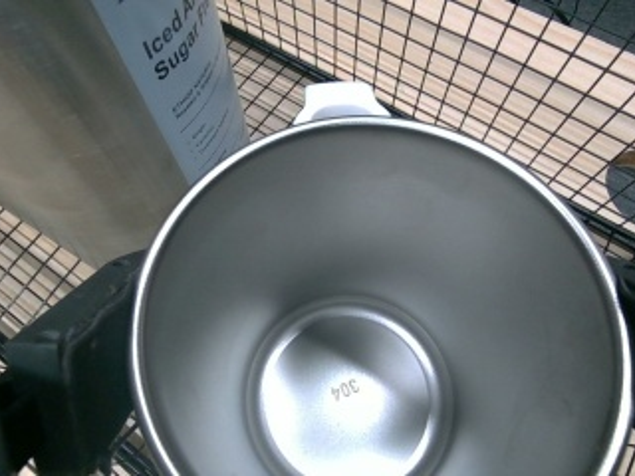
**Of the two, the spot at pixel (254, 20) and the labelled canister located at (34, 119), which is closest to the camera?**
The labelled canister located at (34, 119)

**Looking at this photo, is the spot at pixel (421, 30) farther from the camera than the spot at pixel (72, 207)? Return a boolean.**
True

**How far does the spot at pixel (82, 153) lie from the point of view of this shot? Roughly is fine.**
4 inches

**Nearer to camera: the spot at pixel (264, 42), or the spot at pixel (161, 118)?**
The spot at pixel (161, 118)

**I want to know how far the labelled canister located at (34, 119) is from the spot at pixel (421, 30). Roughly is fine.**
9 inches

**Q: distance between the spot at pixel (14, 60) and the spot at pixel (254, 20)? Roughly is fine.**
8 inches

